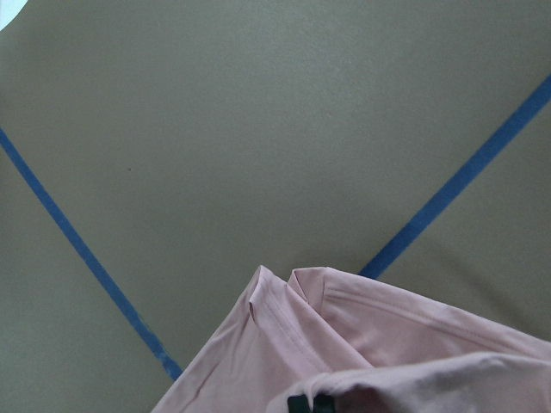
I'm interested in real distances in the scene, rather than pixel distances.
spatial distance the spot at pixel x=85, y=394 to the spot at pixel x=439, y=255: 274 mm
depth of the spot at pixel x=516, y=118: 231 mm
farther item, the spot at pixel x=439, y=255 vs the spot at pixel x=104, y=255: the spot at pixel x=104, y=255
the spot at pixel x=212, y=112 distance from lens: 300 mm
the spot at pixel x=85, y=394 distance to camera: 300 mm
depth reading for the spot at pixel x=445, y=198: 238 mm
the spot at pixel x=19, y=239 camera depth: 344 mm
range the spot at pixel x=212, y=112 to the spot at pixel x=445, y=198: 175 mm
